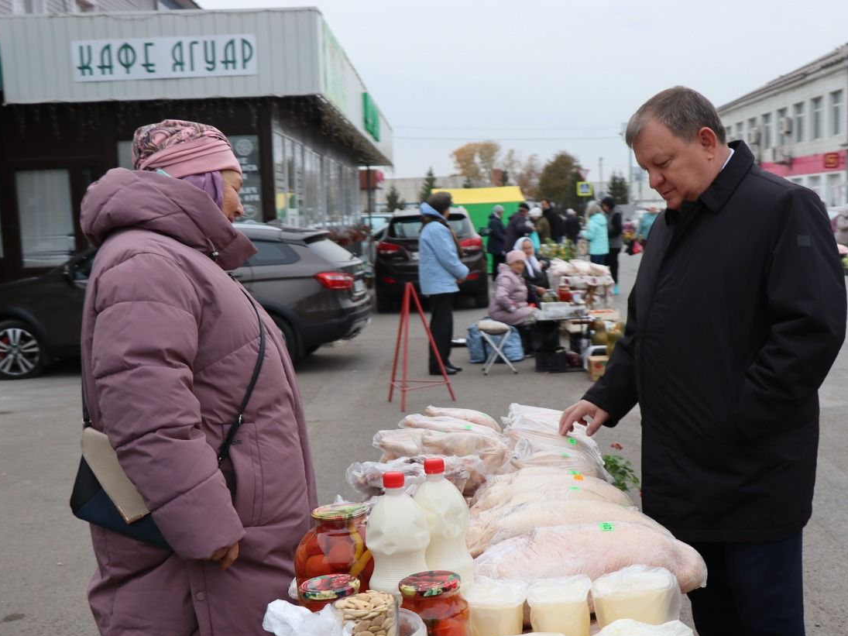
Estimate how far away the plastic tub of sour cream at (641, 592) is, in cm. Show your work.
Opposite edges: (591, 595), (680, 595)
Real span ≈ 21.9 cm
Span in the image = 680 - 591 = 89 px
Focal length ≈ 1030 px
Depth = focal length · real span / span in the image = 1030 · 21.9 / 89 = 253.4 cm
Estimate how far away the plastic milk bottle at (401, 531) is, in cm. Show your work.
Opposite edges: (397, 470), (397, 593)
Real span ≈ 28.7 cm
Span in the image = 593 - 470 = 123 px
Depth = focal length · real span / span in the image = 1030 · 28.7 / 123 = 240.3 cm
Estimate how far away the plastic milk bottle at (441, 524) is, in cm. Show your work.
Opposite edges: (437, 456), (464, 594)
Real span ≈ 34.8 cm
Span in the image = √((464 - 437)² + (594 - 456)²) = 141 px
Depth = focal length · real span / span in the image = 1030 · 34.8 / 141 = 254.2 cm
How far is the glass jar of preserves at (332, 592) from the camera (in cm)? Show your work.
Opposite edges: (300, 604), (356, 577)
Real span ≈ 13.6 cm
Span in the image = √((356 - 300)² + (604 - 577)²) = 62 px
Depth = focal length · real span / span in the image = 1030 · 13.6 / 62 = 225.9 cm
